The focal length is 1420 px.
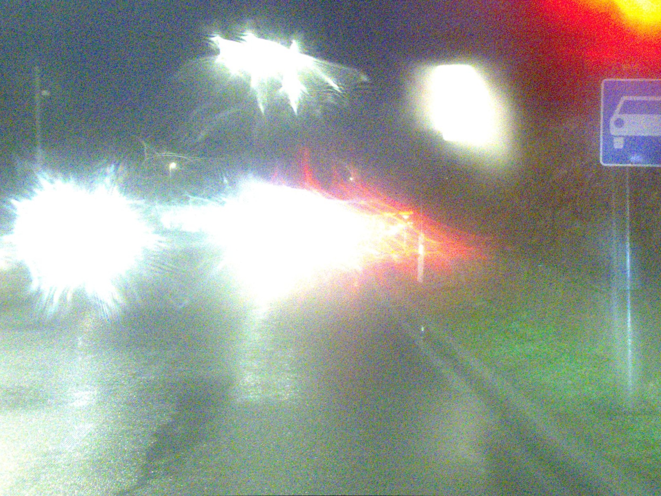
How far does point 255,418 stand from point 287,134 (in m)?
60.1

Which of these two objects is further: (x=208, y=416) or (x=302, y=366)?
(x=302, y=366)

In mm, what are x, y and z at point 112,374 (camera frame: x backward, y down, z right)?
(-13885, 1233, -2138)

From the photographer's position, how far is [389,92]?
24.5 metres

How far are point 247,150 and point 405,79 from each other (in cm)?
4642

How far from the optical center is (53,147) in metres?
33.9

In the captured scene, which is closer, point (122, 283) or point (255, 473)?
point (255, 473)

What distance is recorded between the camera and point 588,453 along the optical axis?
366 inches

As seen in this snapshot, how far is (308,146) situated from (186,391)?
5853 centimetres

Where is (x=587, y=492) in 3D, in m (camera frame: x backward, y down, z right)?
(-9.57, 1.63, 1.73)

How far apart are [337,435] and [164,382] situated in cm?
347

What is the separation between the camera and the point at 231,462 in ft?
29.1

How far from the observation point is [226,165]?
231ft

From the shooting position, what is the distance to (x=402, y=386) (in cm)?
1306

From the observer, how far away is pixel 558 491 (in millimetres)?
8071

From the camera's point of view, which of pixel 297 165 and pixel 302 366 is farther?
pixel 297 165

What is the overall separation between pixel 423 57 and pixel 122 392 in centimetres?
1340

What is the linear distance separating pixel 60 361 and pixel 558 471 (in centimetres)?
682

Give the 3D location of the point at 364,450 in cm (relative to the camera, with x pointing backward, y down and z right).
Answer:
(-946, 135, 23)

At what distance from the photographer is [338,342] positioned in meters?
17.4

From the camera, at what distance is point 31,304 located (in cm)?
2418

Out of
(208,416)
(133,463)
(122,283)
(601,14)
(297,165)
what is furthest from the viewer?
(297,165)

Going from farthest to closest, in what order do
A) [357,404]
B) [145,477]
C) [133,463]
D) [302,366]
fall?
1. [302,366]
2. [357,404]
3. [133,463]
4. [145,477]
